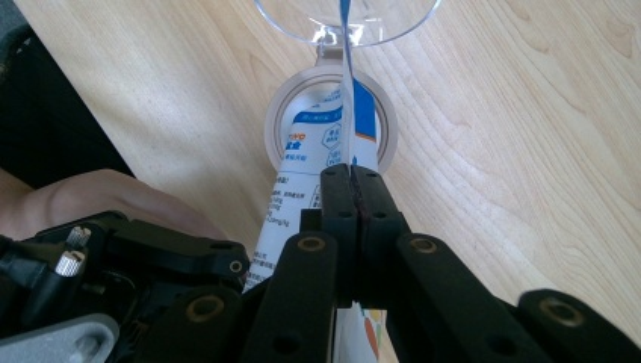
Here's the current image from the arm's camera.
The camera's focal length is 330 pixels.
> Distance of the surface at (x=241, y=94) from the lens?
Maybe 279 mm.
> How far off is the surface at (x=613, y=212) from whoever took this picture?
That's 302 mm.
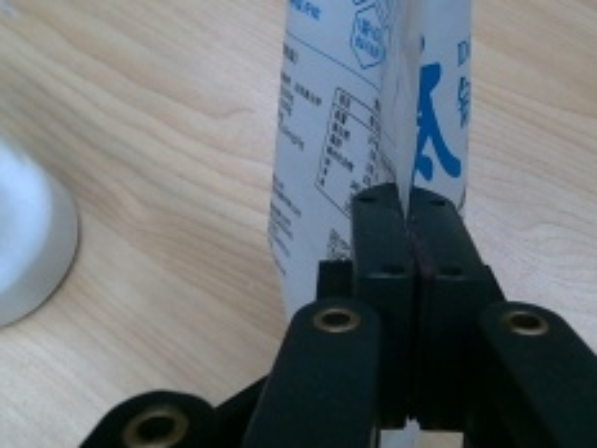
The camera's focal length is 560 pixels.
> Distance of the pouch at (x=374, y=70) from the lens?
Maybe 135 mm.
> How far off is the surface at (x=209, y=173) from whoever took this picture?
That's 270 mm.
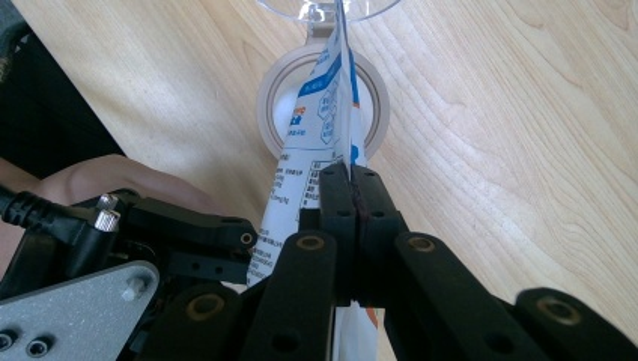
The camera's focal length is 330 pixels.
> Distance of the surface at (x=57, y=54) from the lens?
Maybe 275 mm.
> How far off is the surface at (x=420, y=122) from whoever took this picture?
That's 288 mm.
